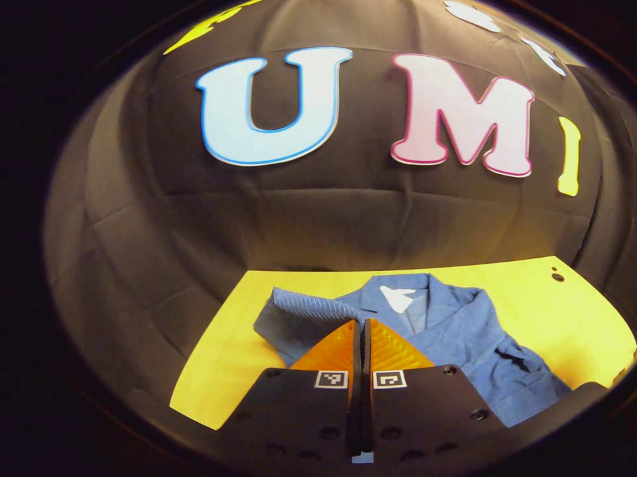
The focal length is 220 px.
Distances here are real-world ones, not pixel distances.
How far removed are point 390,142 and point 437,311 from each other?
39.9 cm

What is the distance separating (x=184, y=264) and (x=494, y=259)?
96.6 centimetres

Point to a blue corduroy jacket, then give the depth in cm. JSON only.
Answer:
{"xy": [466, 330], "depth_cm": 27.6}

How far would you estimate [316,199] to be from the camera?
1.465 feet

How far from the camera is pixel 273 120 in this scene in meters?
0.335

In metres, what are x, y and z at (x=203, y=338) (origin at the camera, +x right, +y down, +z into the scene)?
(-0.272, 0.244, 0.377)

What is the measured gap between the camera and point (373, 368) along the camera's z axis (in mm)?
78

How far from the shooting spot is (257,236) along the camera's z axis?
1.743ft

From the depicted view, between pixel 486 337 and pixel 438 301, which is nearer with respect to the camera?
pixel 486 337

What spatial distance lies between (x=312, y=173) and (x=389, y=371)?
40.3 cm

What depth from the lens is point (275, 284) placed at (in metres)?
0.551

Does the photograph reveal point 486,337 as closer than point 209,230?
Yes

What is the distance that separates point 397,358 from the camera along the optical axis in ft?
0.270

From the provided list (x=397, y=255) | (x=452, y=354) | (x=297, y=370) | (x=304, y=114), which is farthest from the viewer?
(x=397, y=255)

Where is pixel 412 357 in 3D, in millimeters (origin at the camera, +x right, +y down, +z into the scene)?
(43, 67, 81)

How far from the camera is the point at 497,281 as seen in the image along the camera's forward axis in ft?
1.327

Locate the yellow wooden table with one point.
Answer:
[573, 318]

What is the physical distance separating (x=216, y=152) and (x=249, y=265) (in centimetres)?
36.6

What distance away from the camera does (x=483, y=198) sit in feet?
1.231
